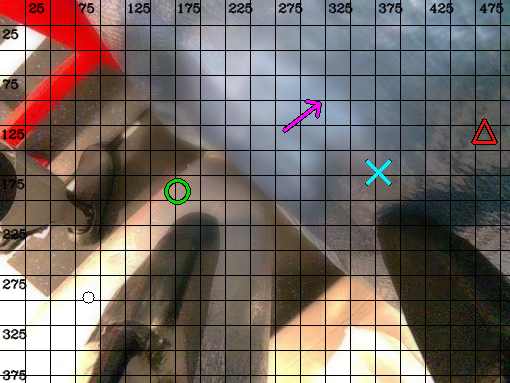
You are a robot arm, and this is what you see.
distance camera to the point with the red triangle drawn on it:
6.0 centimetres.
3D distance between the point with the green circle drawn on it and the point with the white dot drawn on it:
7.2 centimetres.
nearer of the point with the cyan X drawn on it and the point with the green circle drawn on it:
The point with the cyan X drawn on it.
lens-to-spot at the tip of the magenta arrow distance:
8.0 centimetres.
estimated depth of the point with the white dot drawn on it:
9.6 centimetres.
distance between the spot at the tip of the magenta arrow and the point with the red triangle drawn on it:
3.5 centimetres.
